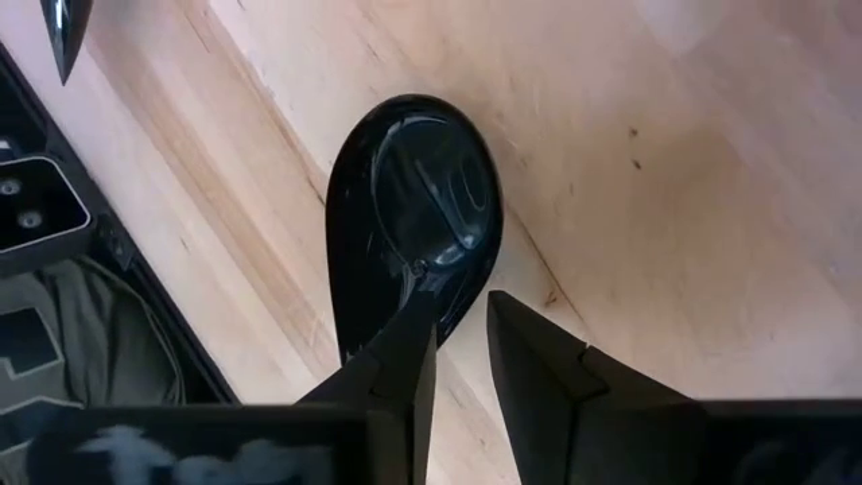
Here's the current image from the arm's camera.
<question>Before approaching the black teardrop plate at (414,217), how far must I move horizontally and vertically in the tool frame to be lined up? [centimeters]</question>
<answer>left: 1.4 cm, up: 2.1 cm</answer>
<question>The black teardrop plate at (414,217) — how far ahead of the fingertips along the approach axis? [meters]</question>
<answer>0.013 m</answer>
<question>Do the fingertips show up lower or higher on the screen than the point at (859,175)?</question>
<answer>lower</answer>
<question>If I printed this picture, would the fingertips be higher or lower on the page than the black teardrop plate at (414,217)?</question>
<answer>lower</answer>
